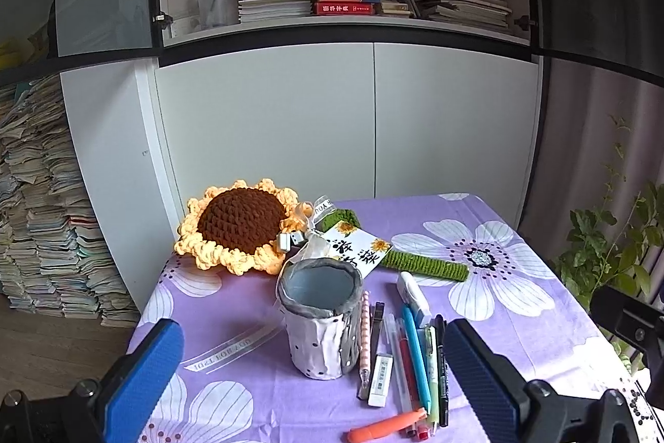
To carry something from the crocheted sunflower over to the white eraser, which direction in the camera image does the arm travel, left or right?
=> Right.
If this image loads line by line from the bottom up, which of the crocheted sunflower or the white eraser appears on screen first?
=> The white eraser.
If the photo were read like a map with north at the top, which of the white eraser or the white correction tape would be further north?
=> The white correction tape.
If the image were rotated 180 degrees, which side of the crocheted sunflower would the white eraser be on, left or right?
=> Left.
